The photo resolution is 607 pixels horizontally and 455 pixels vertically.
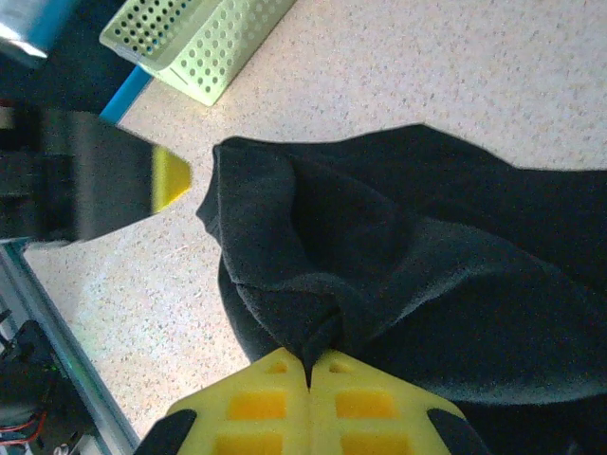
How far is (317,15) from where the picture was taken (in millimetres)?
472

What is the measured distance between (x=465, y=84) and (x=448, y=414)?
0.35 meters

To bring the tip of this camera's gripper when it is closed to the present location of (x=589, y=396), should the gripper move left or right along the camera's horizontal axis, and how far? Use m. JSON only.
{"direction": "right", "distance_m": 0.151}

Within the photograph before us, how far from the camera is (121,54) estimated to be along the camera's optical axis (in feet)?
1.64

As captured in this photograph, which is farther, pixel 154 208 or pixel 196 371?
pixel 196 371

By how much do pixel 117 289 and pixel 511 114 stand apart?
455 mm

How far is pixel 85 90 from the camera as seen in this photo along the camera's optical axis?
59.7 cm

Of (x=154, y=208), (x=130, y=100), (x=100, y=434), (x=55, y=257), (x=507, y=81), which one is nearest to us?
(x=154, y=208)

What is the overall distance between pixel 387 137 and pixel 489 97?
0.10 meters

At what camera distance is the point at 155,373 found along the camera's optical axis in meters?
0.38

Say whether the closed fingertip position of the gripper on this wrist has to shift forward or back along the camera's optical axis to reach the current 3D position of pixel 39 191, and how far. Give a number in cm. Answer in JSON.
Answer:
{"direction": "forward", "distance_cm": 6.8}

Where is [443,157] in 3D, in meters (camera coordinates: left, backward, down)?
(-0.117, -0.313, -0.062)

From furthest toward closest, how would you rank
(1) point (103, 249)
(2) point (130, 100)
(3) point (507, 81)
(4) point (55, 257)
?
1. (2) point (130, 100)
2. (4) point (55, 257)
3. (1) point (103, 249)
4. (3) point (507, 81)

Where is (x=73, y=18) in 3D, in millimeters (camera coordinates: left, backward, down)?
(345, -548, -318)

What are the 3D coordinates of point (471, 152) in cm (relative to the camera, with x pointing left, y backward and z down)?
(-13.9, -30.9, -6.6)

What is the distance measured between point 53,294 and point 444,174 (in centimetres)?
50.4

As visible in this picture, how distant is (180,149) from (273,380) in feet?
1.53

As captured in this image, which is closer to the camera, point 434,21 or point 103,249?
point 434,21

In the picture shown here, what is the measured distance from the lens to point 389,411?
0.07 m

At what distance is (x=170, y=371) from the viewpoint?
36.8 cm

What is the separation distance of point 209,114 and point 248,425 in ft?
1.59

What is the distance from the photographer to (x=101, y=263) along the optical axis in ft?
1.55

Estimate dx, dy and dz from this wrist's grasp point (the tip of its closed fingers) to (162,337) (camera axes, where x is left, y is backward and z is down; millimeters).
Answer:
(150, -294, 77)

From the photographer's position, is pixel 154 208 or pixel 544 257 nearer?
pixel 154 208

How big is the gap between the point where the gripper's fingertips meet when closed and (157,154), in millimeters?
136

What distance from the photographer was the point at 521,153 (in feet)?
0.99

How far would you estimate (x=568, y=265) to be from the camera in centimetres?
23.9
